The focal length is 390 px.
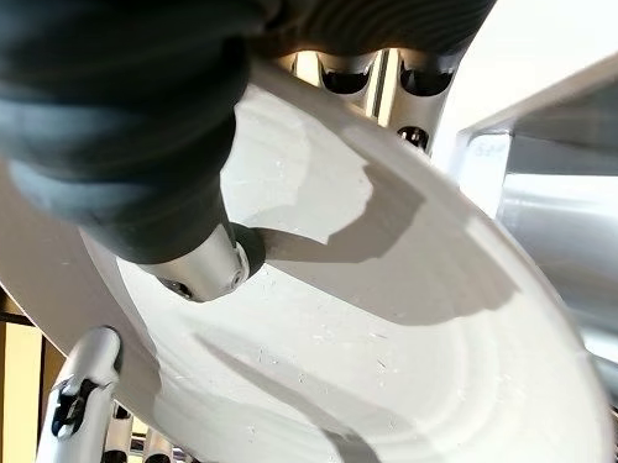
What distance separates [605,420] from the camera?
0.095 meters

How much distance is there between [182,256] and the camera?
0.082 meters

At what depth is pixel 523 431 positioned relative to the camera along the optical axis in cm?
12.0

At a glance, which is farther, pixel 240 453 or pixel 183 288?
pixel 240 453

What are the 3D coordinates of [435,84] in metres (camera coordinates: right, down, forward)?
(0.032, -0.038, 0.108)

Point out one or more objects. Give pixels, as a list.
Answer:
- plate (397, 371)

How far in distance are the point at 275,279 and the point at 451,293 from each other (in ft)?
0.212

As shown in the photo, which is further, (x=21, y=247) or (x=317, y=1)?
(x=21, y=247)

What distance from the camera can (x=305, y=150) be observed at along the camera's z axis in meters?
0.096

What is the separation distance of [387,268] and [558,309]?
1.74 inches

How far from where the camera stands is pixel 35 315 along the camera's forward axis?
172mm

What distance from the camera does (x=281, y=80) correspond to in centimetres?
7.0

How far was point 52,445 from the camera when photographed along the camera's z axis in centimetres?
12.6

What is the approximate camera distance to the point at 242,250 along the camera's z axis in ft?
0.403

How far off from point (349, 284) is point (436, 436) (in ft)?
0.239

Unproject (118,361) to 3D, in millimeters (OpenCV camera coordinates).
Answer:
(-80, 54, 155)

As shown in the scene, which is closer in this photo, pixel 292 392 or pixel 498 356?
pixel 498 356

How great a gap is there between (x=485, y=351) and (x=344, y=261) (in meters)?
0.049
